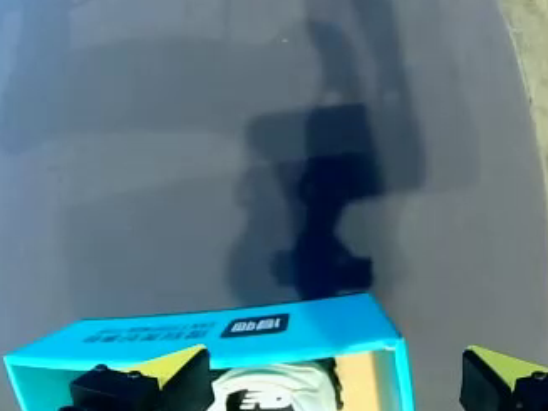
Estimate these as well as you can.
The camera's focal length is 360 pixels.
> How far is the spot at (351, 155) from where the picture was taken? Reply in plain English.
In camera coordinates, the spot at (351, 155) has a depth of 359 millimeters.
> Say whether the spot at (515, 230) sits closer to the lens than the spot at (96, 391) does.
No.
> Nearer to camera: the spot at (91, 343), or the spot at (461, 237)? Reply in plain English.
Measured from the camera, the closer of the spot at (91, 343) and the spot at (461, 237) is the spot at (91, 343).
